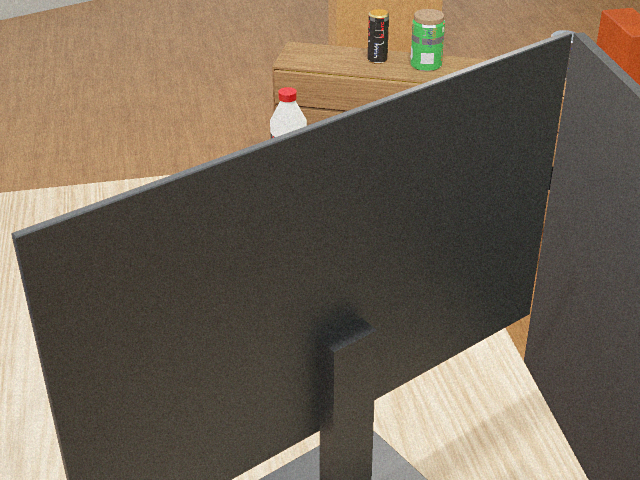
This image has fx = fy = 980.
Question: Camera-to-point <548, 171> range?
A. 1.94 metres
B. 1.10 metres
Answer: B.

Question: So how far away from us is point <627, 148> in this picture?
A. 0.31 metres
B. 0.94 metres
C. 0.54 metres
D. 1.64 metres
Answer: D.

Question: Seen from the camera, which is farther off, point <400, 393> or point <50, 386>?
A. point <400, 393>
B. point <50, 386>
Answer: A.

Question: Work out how far point <387, 431> is from point <50, 386>.
A. 0.57 metres
B. 0.34 metres
Answer: A.

Question: I'd like to know which is nearer the camera: point <387, 431> or point <415, 0>.
A. point <387, 431>
B. point <415, 0>
Answer: A.

Question: From where this photo was taken, how far away is point <149, 452>?
A. 0.91 metres
B. 1.40 metres
Answer: A.

Question: How much is the distance from point <415, 0> to point <400, 393>?
A. 2.12 metres
B. 1.46 metres
Answer: A.

Question: How far is it from point <627, 148> over to point <548, 171>?
A. 0.28 metres
B. 0.13 metres
C. 0.60 metres
Answer: C.

